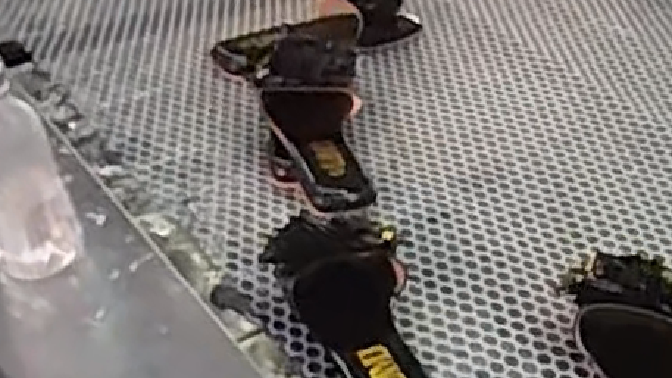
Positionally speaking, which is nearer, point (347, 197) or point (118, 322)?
point (118, 322)

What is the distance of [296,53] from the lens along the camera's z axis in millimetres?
1064

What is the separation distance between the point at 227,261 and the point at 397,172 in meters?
0.21

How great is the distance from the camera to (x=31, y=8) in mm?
1336

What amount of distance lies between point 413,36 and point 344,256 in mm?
504

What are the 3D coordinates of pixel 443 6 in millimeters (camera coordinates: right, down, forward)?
(137, -233, 1300)

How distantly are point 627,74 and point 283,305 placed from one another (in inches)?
21.68

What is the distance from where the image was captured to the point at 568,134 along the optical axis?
1057 millimetres

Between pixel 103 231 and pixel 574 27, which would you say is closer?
pixel 103 231

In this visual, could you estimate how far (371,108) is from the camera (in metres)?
1.10

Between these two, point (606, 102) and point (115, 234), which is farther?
point (606, 102)

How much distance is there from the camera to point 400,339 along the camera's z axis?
77.7 centimetres

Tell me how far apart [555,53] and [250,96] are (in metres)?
0.37

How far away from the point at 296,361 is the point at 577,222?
301 mm

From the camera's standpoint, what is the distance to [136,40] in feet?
4.09

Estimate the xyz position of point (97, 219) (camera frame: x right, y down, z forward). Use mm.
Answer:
(-196, 26, 886)

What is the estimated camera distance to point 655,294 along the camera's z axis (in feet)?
2.37

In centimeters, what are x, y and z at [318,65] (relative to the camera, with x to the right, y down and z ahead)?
(-1.7, -12.2, 102.6)

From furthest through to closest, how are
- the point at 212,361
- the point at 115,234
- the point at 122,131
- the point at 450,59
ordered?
the point at 450,59, the point at 122,131, the point at 115,234, the point at 212,361

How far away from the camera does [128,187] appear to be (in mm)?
989

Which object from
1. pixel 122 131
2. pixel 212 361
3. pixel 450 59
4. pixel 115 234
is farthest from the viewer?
pixel 450 59

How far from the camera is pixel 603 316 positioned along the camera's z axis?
0.78 metres

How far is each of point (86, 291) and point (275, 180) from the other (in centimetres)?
21.5
